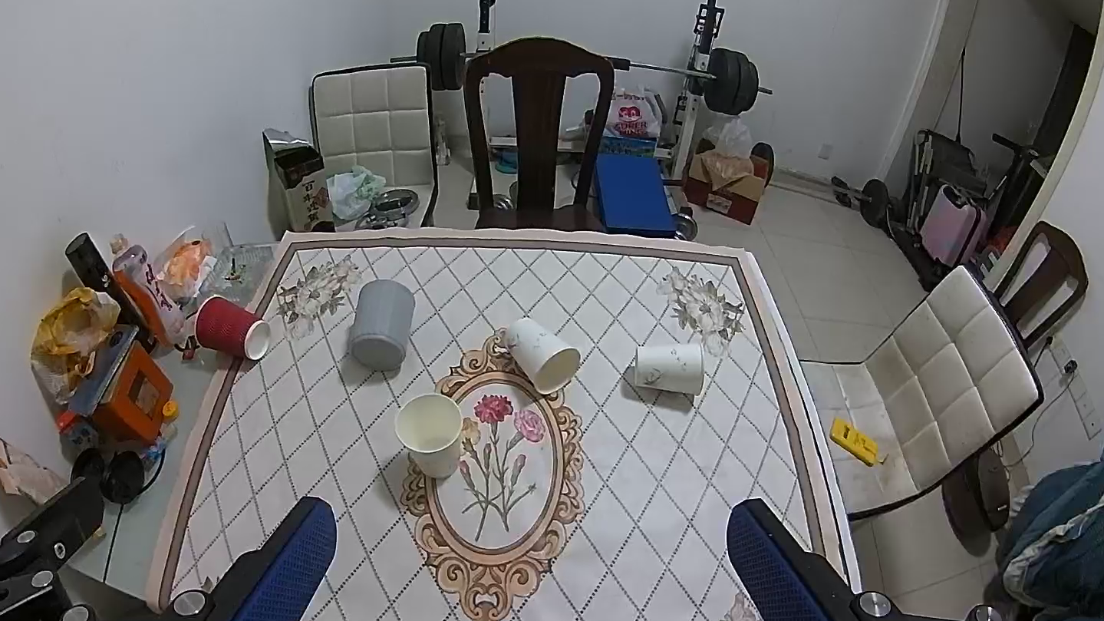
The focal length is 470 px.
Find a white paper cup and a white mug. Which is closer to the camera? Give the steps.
White paper cup: pixel (429, 421), depth ~ 51.2 cm
White mug: pixel (677, 366), depth ~ 59.8 cm
Compare the depths: 51.2 < 59.8
Closer: white paper cup
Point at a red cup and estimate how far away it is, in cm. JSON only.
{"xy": [225, 328], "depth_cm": 60.4}
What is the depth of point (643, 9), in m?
1.788
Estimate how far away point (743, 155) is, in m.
1.988
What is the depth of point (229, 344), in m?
0.609
